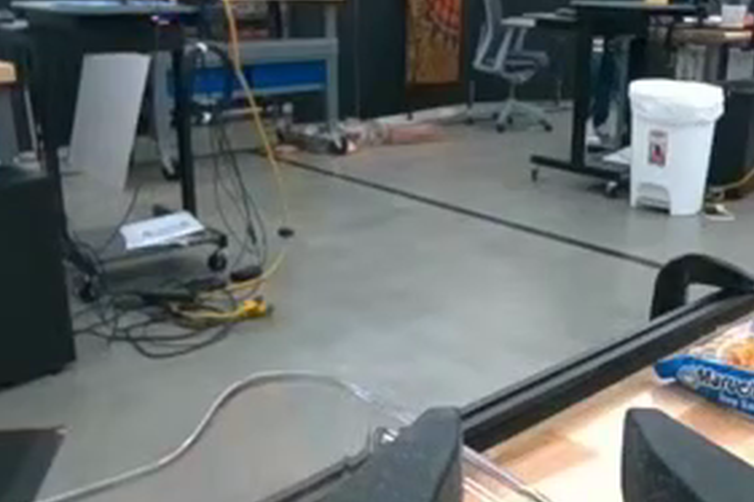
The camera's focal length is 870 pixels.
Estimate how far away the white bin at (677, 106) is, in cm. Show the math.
Real size ≈ 37.5 cm
Opposite edges: (634, 147), (709, 147)
Size in the image = 709 - 634 = 75 px
Depth = focal length × real size / size in the image = 870 × 37.5 / 75 = 435.0 cm
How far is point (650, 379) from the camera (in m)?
0.567
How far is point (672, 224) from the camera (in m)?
4.166
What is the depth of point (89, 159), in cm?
321.6
